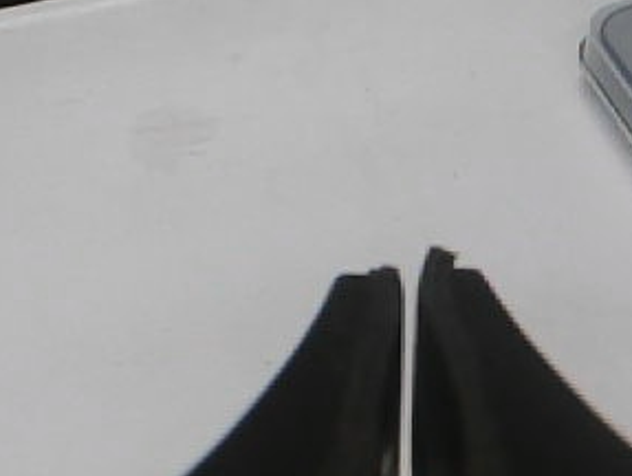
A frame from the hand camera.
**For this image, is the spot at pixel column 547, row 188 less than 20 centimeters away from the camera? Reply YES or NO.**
NO

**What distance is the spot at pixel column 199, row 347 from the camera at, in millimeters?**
418 millimeters or so.

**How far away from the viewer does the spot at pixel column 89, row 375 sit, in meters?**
It's roughly 0.415 meters from the lens.

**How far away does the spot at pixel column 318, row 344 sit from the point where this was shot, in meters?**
0.102 meters from the camera.

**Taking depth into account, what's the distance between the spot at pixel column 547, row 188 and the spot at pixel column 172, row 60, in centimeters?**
Somewhere around 19.9 centimeters.

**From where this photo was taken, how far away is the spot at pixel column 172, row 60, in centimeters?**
Depth: 53.3 centimeters.

